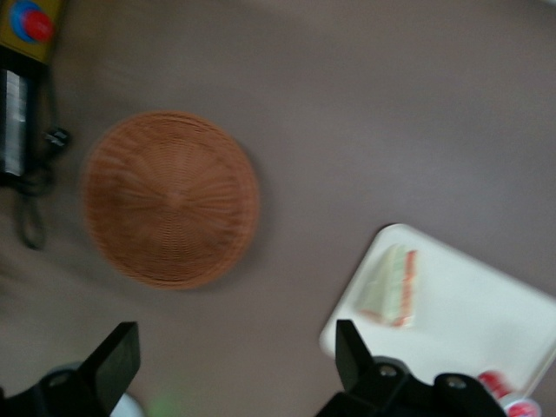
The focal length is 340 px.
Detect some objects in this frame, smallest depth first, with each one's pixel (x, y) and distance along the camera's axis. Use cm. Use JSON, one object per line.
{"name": "round brown wicker basket", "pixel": [171, 201], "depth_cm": 59.4}
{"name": "white tray", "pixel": [473, 318], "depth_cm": 59.6}

